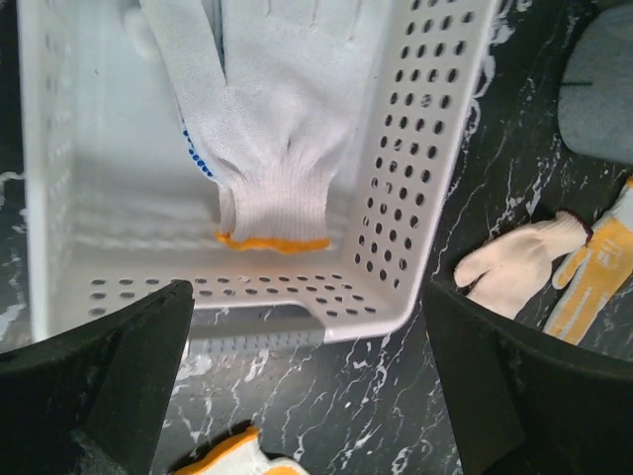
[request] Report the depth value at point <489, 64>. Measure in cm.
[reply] 32.2
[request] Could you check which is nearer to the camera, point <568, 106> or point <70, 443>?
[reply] point <70, 443>
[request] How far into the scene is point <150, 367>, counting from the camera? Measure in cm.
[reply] 11.0
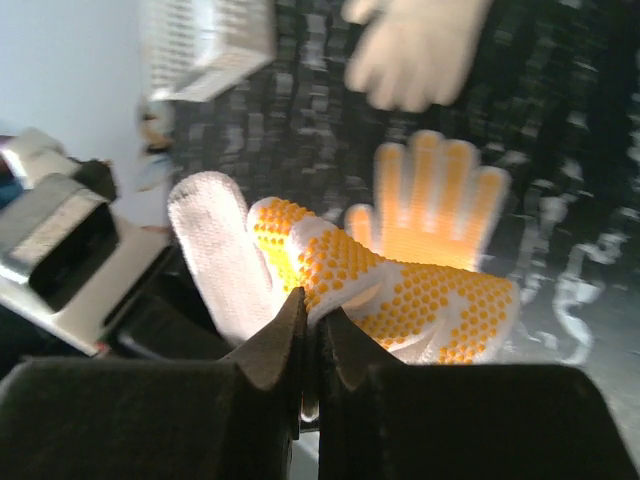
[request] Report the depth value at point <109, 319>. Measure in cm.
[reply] 16.8
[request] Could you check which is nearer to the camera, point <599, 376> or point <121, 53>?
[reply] point <599, 376>
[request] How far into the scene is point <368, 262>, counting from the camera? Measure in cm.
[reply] 13.6
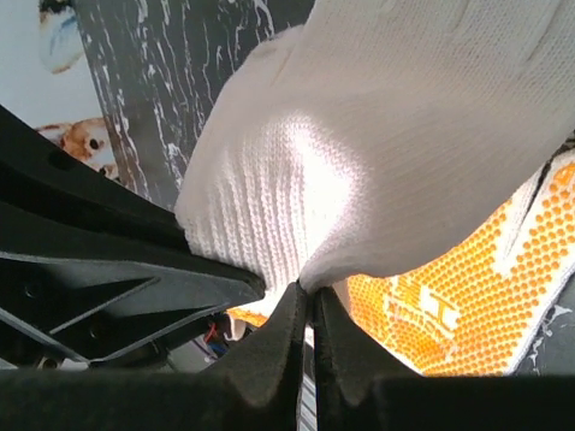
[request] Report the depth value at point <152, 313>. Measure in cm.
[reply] 18.5
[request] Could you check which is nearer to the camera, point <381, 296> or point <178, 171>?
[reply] point <381, 296>
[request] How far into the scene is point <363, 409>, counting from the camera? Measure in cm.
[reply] 3.6
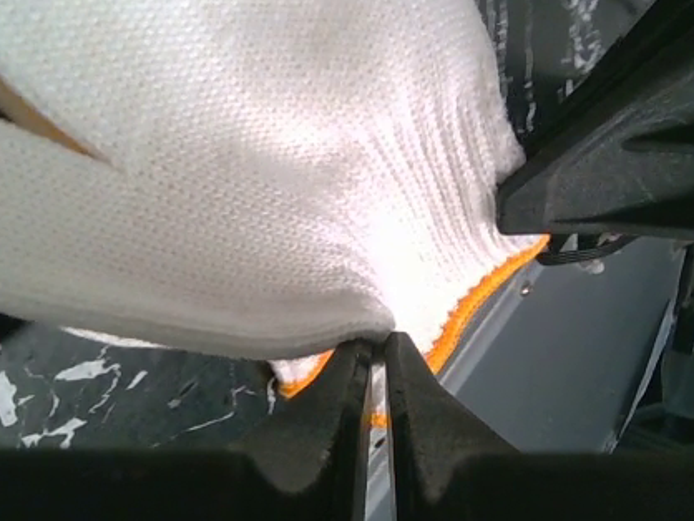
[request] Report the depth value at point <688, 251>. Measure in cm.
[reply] 82.1
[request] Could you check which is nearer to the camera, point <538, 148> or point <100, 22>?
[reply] point <100, 22>
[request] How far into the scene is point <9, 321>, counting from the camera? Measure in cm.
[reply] 14.2
